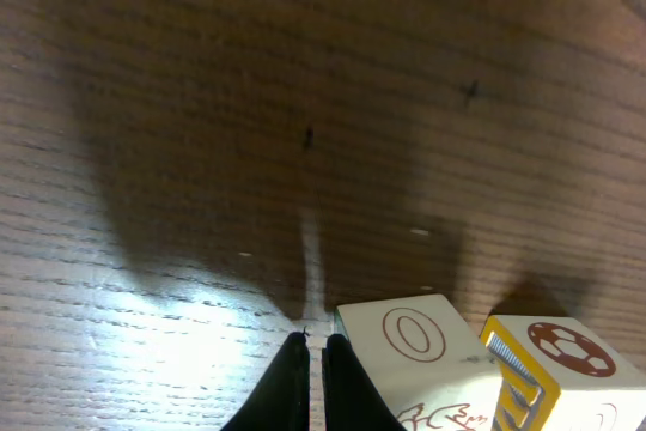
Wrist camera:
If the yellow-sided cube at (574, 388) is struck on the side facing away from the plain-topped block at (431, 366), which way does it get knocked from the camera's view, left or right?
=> left
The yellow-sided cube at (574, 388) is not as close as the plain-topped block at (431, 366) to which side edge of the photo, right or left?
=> left
